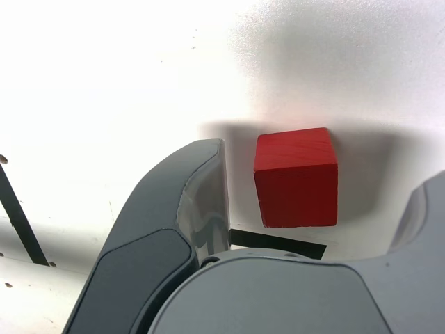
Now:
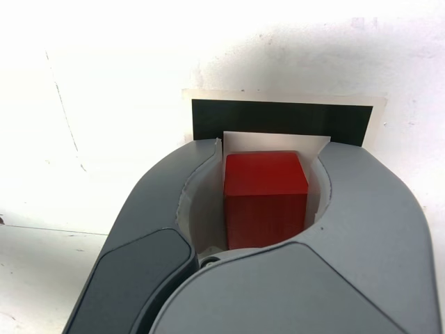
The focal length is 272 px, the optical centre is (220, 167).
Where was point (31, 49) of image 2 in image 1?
[95, 181]
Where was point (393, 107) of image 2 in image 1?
[340, 248]
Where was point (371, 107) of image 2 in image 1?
[325, 245]
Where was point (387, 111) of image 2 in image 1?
[336, 249]
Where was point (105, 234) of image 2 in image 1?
hidden
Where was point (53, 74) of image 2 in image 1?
[108, 196]
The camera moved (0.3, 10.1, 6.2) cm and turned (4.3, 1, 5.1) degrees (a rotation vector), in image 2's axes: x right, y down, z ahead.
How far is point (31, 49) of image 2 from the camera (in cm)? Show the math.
Same point in image 1: (95, 181)
Lens distortion: small
With the camera's turn undone = (95, 181) rotated by (-4.3, -1, -5.1) degrees = (91, 213)
Parallax in y = 213 - 49 = 164 px
Pixels from centre = 213 - 167 = 46 px
Depth = (focal length × move down - pixels from centre × move ahead) / parallax = (272 × 10.1 - 46 × 6.2) / 164 = (2747.2 - 285.2) / 164 = 2462 / 164 = 15.0 cm
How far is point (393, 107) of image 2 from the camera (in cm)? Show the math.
Same point in image 1: (340, 248)
Lens distortion: small
With the camera's turn undone = (340, 248) rotated by (-4.3, -1, -5.1) degrees = (345, 259)
Parallax in y = 259 - 107 = 152 px
Pixels from centre = 259 - 167 = 92 px
Depth = (focal length × move down - pixels from centre × move ahead) / parallax = (272 × 10.1 - 92 × 6.2) / 152 = (2747.2 - 570.4) / 152 = 2176.8 / 152 = 14.3 cm
